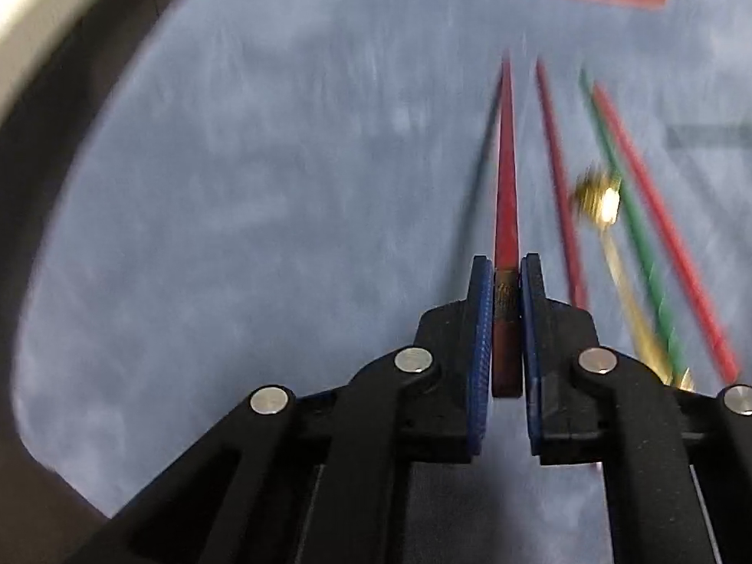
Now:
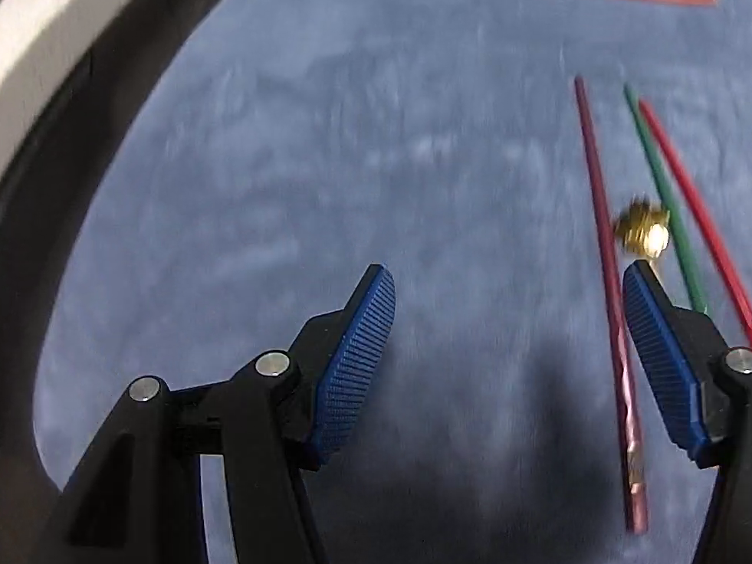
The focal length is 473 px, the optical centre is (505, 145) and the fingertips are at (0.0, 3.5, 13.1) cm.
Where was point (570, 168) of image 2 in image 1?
[532, 143]
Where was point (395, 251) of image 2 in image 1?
[377, 210]
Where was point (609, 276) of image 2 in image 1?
[567, 239]
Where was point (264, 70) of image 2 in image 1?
[249, 41]
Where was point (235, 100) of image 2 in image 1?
[222, 66]
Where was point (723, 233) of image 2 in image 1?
[668, 207]
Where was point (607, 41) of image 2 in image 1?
[566, 32]
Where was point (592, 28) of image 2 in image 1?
[553, 20]
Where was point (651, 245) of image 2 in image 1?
[604, 212]
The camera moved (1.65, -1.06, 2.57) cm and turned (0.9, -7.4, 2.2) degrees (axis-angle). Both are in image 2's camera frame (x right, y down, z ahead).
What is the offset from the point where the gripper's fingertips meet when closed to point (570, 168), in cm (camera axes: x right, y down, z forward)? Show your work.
Same point in image 1: (532, 143)
Lens distortion: small
Corrected for the turn = (532, 143) rotated by (-0.9, 7.4, -2.2) degrees = (594, 148)
Shift in x = 594 - 570 = 24 px
Pixels from centre = 594 - 505 = 89 px
Depth = (focal length * move right - pixels from centre * move ahead) / shift = (473 * 1.65 - 89 * 2.57) / 24 = (780.45 - 228.73) / 24 = 551.72 / 24 = 23.0 cm
Right of the camera = (x - centre x) * depth / focal length = (570 - 505) * 23.0 / 473 = 3.2 cm
Down from the camera = (y - centre y) * depth / focal length = (168 - 145) * 23.0 / 473 = 1.1 cm
Offset = (right, down, depth) - fingertips = (3.2, 1.1, 23.0) - (0.0, 3.5, 13.1) = (3.2, -2.4, 9.9) cm
If I closed now, would that point be between the fingertips? no
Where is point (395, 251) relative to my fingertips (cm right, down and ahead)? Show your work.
Same point in image 1: (377, 210)
Lens distortion: small
Corrected for the turn = (377, 210) rotated by (-0.9, 7.4, -2.2) degrees = (443, 219)
Shift in x = 443 - 395 = 48 px
Pixels from centre = 443 - 505 = -62 px
Depth = (focal length * move right - pixels from centre * move ahead) / shift = (473 * 1.65 - (-62) * 2.57) / 48 = (780.45 - (-159.34)) / 48 = 939.79 / 48 = 19.6 cm
Right of the camera ≈ -4.7 cm
Down from the camera ≈ 4.6 cm
Offset = (right, down, depth) - fingertips = (-4.7, 4.6, 19.6) - (0.0, 3.5, 13.1) = (-4.7, 1.1, 6.5) cm
If I closed now, would that point be between the fingertips? no
